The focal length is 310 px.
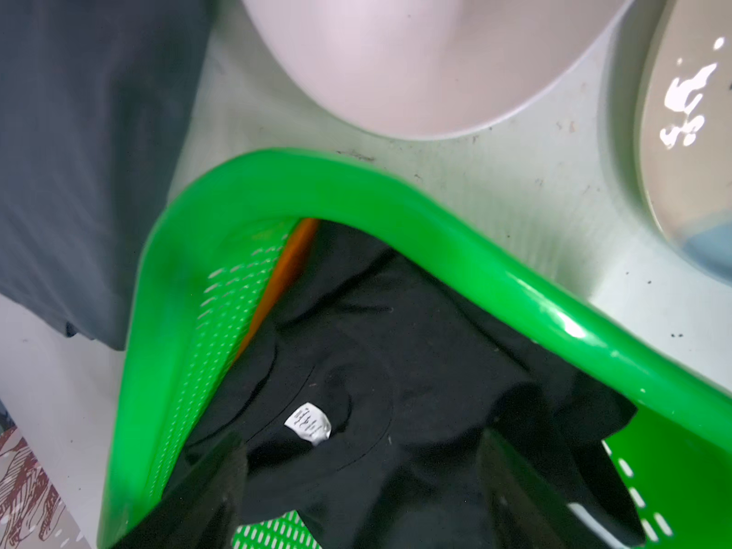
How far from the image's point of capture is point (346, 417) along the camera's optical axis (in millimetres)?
194

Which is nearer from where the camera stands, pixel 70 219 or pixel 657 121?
pixel 657 121

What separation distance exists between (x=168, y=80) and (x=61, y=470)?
526 mm

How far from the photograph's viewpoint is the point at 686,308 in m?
0.184

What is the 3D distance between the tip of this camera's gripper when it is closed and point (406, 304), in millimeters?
76

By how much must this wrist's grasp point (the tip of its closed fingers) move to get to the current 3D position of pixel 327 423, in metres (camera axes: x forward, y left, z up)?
(0.098, 0.023, -0.038)

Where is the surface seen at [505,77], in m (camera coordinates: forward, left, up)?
(0.110, -0.050, 0.066)

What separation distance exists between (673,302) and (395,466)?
0.194 meters

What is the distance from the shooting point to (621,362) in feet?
0.316

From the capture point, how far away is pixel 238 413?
189 mm

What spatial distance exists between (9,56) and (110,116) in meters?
0.054

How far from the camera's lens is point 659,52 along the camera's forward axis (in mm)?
128

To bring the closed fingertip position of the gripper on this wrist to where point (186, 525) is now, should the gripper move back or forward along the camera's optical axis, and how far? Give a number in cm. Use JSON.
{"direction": "back", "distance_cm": 3.1}

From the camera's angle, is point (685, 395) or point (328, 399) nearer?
point (685, 395)

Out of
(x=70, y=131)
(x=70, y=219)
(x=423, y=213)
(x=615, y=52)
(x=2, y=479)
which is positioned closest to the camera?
(x=423, y=213)

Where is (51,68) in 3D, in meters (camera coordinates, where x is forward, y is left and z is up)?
(0.150, 0.158, 0.096)

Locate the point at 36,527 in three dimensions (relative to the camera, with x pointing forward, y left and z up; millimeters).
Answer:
(452, 494, -352)

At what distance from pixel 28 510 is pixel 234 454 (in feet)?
2.065

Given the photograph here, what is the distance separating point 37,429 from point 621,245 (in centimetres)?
60.5

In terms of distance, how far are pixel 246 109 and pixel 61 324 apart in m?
0.232

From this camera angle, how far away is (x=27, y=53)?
148 millimetres

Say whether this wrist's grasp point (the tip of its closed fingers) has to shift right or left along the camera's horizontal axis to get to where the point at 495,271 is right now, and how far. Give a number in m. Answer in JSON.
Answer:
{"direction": "right", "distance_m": 0.038}

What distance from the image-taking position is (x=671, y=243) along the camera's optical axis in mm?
158

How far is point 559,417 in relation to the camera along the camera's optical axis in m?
0.174

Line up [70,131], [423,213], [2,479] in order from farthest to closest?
1. [2,479]
2. [70,131]
3. [423,213]

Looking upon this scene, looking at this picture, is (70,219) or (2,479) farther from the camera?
(2,479)

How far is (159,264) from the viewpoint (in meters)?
0.101
